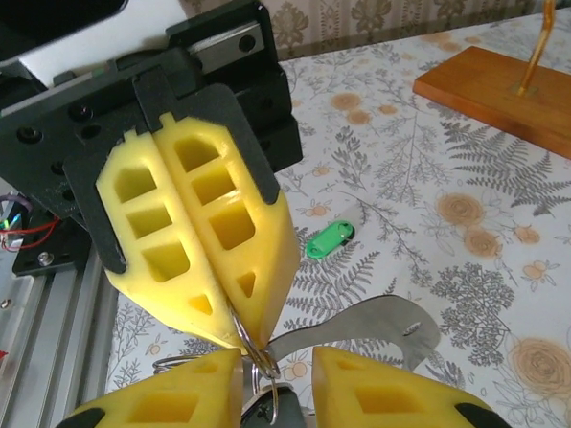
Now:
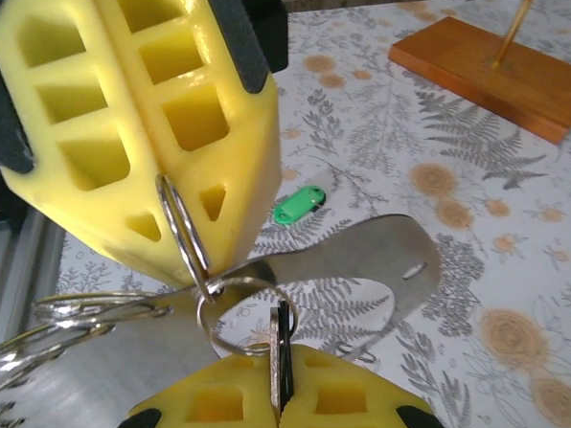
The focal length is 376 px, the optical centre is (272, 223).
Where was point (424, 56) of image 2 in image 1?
[448, 87]
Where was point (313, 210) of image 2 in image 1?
[343, 243]
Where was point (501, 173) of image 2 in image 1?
[530, 200]
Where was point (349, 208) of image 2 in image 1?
[377, 240]
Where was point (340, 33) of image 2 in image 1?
[366, 70]
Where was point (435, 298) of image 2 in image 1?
[464, 327]
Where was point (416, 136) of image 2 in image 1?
[442, 167]
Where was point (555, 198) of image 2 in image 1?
out of view
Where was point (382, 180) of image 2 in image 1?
[409, 212]
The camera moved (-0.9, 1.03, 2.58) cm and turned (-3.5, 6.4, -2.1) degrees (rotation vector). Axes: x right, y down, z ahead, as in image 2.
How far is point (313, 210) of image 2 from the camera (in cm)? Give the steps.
Same point in image 1: (343, 243)
Lens distortion: small
Without the rotation = (343, 243) rotated by (3.5, -6.4, 2.1) degrees = (300, 222)
Disparity in x = 300 - 313 = -13 px
Pixels from centre = 300 - 272 = 28 px
Depth = (focal length × move right - pixels from centre × move ahead) / disparity = (376 × (-0.9) - 28 × 2.58) / (-13) = (-338.4 - 72.24) / (-13) = -410.64 / (-13) = 31.6 cm
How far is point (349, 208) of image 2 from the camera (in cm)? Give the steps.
Same point in image 1: (377, 240)
Lens distortion: small
Without the rotation = (377, 240) rotated by (3.5, -6.4, 2.1) degrees = (333, 220)
Disparity in x = 333 - 349 = -16 px
Pixels from centre = 333 - 272 = 61 px
Depth = (focal length × move right - pixels from centre × move ahead) / disparity = (376 × (-0.9) - 61 × 2.58) / (-16) = (-338.4 - 157.38) / (-16) = -495.78 / (-16) = 31.0 cm
